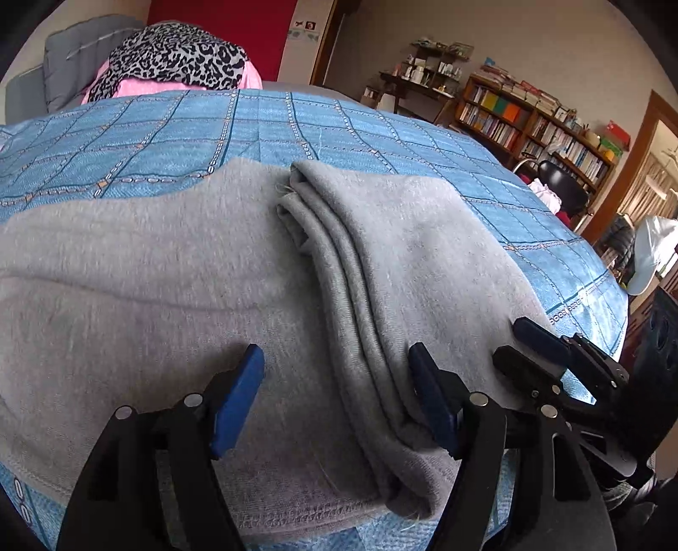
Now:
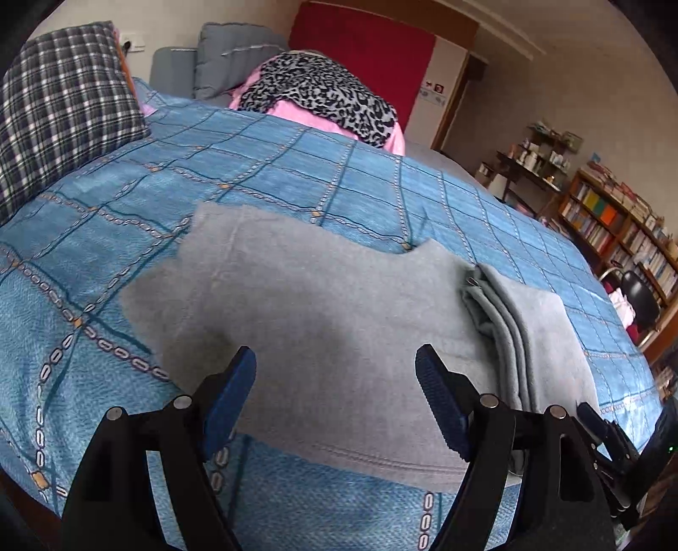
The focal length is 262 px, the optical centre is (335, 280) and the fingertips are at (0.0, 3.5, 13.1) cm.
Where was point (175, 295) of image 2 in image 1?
out of view
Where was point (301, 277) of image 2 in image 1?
[28, 270]
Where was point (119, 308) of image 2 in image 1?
out of view
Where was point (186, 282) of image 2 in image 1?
out of view
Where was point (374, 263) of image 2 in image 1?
[140, 213]
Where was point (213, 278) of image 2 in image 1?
out of view
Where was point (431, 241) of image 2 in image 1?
[236, 160]
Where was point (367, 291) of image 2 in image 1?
[111, 256]
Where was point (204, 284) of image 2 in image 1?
out of view
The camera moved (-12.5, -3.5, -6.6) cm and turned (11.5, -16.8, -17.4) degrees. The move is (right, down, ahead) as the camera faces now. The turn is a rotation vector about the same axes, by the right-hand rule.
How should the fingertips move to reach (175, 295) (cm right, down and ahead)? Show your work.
Same point in image 1: out of view, so can't triangulate
Depth by eye ≈ 15.5 cm
Right of the camera ≈ -11.0 cm
Down from the camera ≈ 1.1 cm
From the fingertips = (right, down, depth) − fingertips = (-11.0, 1.1, 15.5) − (0.0, 3.5, 13.1) = (-11.0, -2.4, 2.4) cm
Between the fingers? no
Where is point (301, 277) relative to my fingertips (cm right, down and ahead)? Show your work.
Same point in image 1: (28, 270)
Lens distortion: too large to triangulate
Depth by eye ≈ 20.1 cm
Right of the camera = (x − centre x) × depth ÷ focal length = (301 − 335) × 20.1 ÷ 262 = -2.6 cm
Down from the camera = (y − centre y) × depth ÷ focal length = (277 − 280) × 20.1 ÷ 262 = -0.2 cm
From the fingertips = (right, down, depth) − fingertips = (-2.6, -0.2, 20.1) − (0.0, 3.5, 13.1) = (-2.6, -3.7, 7.0) cm
Between the fingers? no
